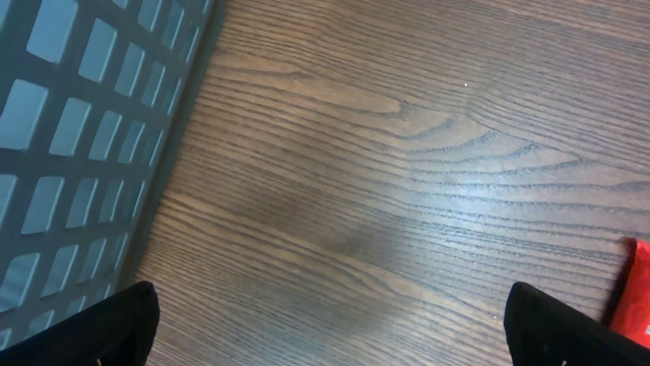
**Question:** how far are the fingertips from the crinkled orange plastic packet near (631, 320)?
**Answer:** Roughly 0.231 m.

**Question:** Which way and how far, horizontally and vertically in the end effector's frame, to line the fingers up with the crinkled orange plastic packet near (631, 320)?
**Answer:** The gripper should go 0.195 m right and 0.098 m down.

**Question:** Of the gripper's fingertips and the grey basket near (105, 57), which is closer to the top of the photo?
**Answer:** The grey basket near (105, 57) is closer to the top edge than the gripper's fingertips.

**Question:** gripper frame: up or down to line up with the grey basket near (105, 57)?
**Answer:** To aim directly at the grey basket near (105, 57), the end effector must shift, in its own frame, up.

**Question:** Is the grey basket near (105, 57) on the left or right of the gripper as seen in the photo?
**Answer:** I'm going with left.

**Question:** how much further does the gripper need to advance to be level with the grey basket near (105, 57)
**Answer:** The grey basket near (105, 57): 0.085 m.

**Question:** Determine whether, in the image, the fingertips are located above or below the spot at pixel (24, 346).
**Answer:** The fingertips appear above the spot at pixel (24, 346) in the image.

